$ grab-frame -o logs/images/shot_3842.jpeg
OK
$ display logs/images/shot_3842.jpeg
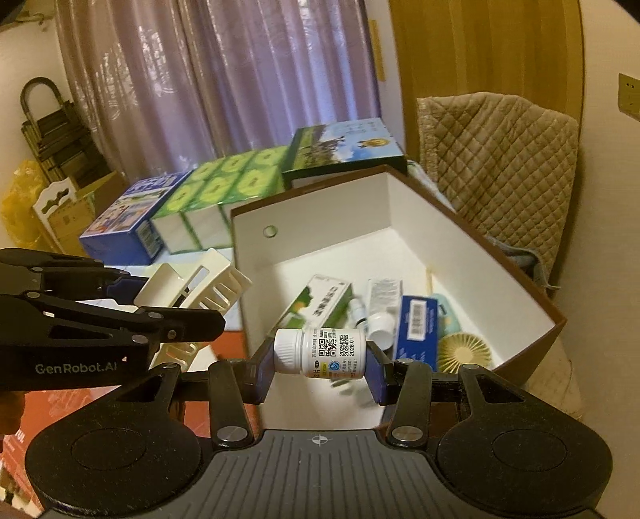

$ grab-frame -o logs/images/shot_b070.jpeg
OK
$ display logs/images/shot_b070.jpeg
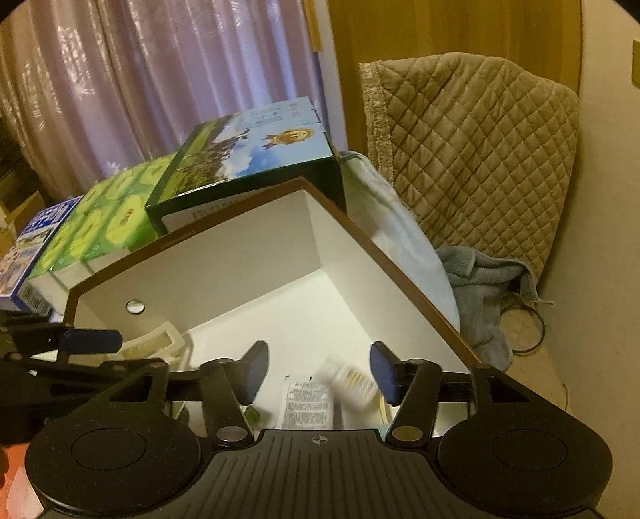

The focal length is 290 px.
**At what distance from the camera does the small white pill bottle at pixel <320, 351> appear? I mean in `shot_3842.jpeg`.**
0.13 m

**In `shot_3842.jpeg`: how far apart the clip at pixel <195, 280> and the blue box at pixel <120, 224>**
0.53 m

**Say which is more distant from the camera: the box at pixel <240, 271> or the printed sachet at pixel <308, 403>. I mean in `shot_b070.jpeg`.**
the box

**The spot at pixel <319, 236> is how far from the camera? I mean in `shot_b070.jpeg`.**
0.28 m

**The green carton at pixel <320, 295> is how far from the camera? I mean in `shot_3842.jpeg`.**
0.37 m

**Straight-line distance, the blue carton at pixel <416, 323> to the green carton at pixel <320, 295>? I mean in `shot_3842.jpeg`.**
0.13 m

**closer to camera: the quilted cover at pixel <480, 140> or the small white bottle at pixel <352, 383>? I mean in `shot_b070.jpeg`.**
the small white bottle

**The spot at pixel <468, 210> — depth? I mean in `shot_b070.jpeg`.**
0.47 m

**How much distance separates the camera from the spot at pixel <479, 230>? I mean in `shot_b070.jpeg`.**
0.49 m

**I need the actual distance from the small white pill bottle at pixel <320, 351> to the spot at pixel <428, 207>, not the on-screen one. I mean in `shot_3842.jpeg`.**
0.29 m

